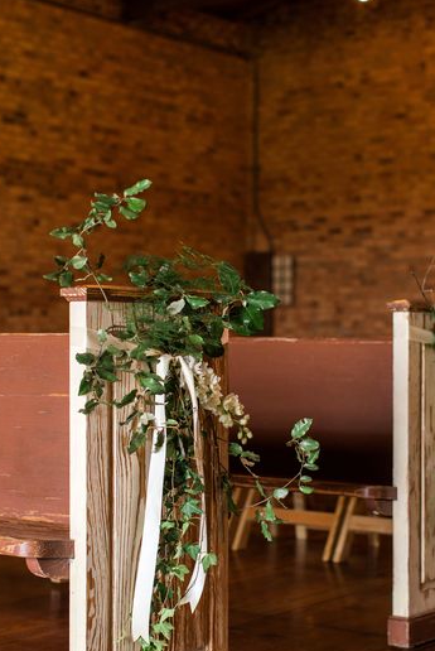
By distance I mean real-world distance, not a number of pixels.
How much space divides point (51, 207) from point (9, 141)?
0.66 metres

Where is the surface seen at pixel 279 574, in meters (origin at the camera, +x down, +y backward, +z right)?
(1.09, -5.12, 0.27)

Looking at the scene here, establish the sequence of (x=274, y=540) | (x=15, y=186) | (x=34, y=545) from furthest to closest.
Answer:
(x=15, y=186) → (x=274, y=540) → (x=34, y=545)

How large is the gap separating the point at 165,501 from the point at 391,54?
8.58 m

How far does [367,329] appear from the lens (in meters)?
10.9

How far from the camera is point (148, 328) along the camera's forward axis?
2832mm

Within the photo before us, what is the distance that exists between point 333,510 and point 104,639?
3.73 m

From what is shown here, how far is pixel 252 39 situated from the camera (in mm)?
11929

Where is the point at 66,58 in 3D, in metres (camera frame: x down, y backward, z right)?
(-2.28, -10.12, -1.29)

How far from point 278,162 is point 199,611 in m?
8.94

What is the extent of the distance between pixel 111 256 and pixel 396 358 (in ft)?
22.3

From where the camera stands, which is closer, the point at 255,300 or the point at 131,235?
the point at 255,300

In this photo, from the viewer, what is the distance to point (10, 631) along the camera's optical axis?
409cm

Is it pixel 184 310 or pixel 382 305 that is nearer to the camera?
pixel 184 310

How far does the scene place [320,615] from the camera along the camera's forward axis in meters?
4.34

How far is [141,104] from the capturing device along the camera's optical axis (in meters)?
10.7

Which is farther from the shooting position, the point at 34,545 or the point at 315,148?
the point at 315,148

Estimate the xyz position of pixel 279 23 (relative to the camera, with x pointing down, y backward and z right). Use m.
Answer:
(-3.01, -11.77, 0.62)

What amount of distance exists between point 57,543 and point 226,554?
0.59 meters

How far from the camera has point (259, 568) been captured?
17.3 feet

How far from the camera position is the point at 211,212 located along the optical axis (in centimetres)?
1140

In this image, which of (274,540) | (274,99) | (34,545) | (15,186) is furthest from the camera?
(274,99)

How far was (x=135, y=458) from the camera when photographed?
9.50 ft
